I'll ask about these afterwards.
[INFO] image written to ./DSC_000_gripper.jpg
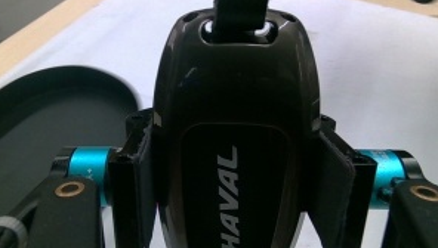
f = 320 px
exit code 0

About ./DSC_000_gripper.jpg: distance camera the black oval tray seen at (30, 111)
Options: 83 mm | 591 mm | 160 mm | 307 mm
307 mm
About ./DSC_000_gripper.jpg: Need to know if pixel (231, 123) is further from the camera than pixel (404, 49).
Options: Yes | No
No
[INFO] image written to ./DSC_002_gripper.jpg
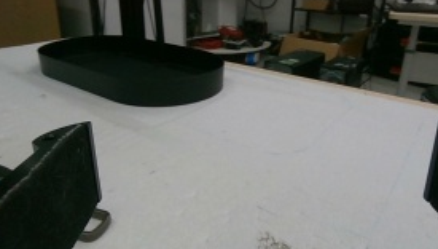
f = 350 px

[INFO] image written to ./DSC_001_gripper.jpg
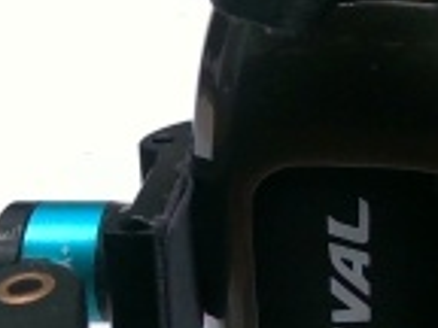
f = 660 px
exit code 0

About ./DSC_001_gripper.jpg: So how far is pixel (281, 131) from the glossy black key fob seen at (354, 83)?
10 mm
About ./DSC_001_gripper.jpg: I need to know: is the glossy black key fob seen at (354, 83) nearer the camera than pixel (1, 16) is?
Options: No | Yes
Yes
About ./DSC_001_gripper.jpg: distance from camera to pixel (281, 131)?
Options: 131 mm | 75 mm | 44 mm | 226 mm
75 mm
